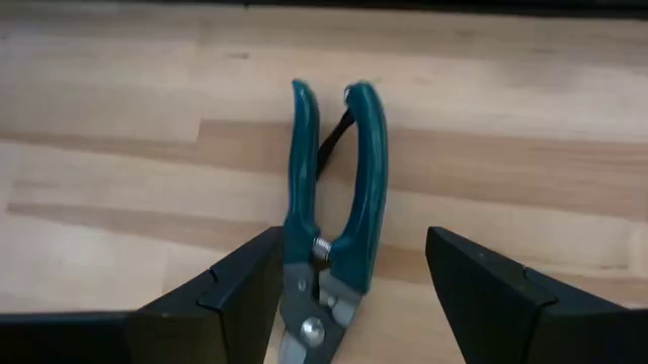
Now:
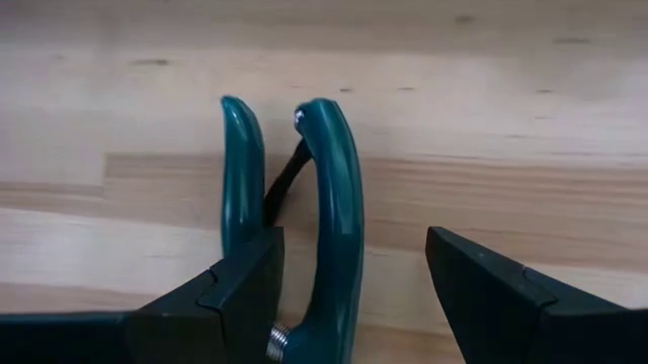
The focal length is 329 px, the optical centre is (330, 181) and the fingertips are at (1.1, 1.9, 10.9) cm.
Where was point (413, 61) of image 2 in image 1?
[428, 60]
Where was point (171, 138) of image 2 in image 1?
[250, 109]
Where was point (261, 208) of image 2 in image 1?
[315, 163]
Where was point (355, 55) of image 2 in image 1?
[387, 54]
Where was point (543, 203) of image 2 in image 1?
[519, 163]
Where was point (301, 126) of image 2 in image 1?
[348, 101]
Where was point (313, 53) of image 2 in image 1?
[356, 51]
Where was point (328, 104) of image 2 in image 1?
[369, 88]
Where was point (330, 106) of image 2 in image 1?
[370, 90]
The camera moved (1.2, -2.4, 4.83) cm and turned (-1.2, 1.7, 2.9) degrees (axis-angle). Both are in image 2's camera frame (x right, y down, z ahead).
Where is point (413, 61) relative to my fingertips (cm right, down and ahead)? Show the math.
In image 1: (428, 60)
Lens distortion: small
With the camera's turn undone = (428, 60) rotated by (1.2, -1.7, -2.9) degrees = (412, 49)
Shift in y = 49 - 61 = -12 px
Pixels from centre = 49 - 181 = -132 px
Depth = (focal length × move down - pixels from centre × move ahead) / shift = (329 × (-2.4) - (-132) × 4.83) / (-12) = (-789.6 - (-637.56)) / (-12) = -152.04 / (-12) = 12.7 cm
Right of the camera = (x - centre x) × depth / focal length = (413 - 330) × 12.7 / 329 = 3.2 cm
Down from the camera = (y - centre y) × depth / focal length = (61 - 181) × 12.7 / 329 = -4.6 cm
From the fingertips = (right, down, depth) - fingertips = (3.2, -4.6, 12.7) - (1.1, 1.9, 10.9) = (2.1, -6.5, 1.8) cm
Would closing now pinch that exact spot? no
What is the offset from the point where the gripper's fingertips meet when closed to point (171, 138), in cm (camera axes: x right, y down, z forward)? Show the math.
In image 1: (250, 109)
Lens distortion: small
With the camera's turn undone = (250, 109) rotated by (1.2, -1.7, -2.9) degrees = (235, 106)
Shift in x = 235 - 171 = 64 px
Pixels from centre = 235 - 330 = -95 px
Depth = (focal length × move right - pixels from centre × move ahead) / shift = (329 × 1.2 - (-95) × 4.83) / 64 = (394.8 - (-458.85)) / 64 = 853.65 / 64 = 13.3 cm
Right of the camera = (x - centre x) × depth / focal length = (171 - 330) × 13.3 / 329 = -6.4 cm
Down from the camera = (y - centre y) × depth / focal length = (138 - 181) × 13.3 / 329 = -1.7 cm
From the fingertips = (right, down, depth) - fingertips = (-6.4, -1.7, 13.3) - (1.1, 1.9, 10.9) = (-7.5, -3.6, 2.4) cm
Would closing now pinch that exact spot? no
